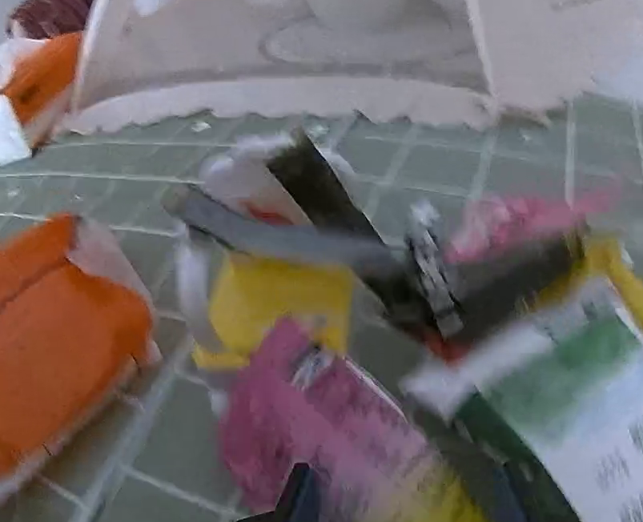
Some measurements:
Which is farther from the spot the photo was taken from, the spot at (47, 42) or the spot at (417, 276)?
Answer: the spot at (47, 42)
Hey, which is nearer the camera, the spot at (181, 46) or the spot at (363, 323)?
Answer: the spot at (363, 323)
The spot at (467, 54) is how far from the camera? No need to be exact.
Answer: 410 mm
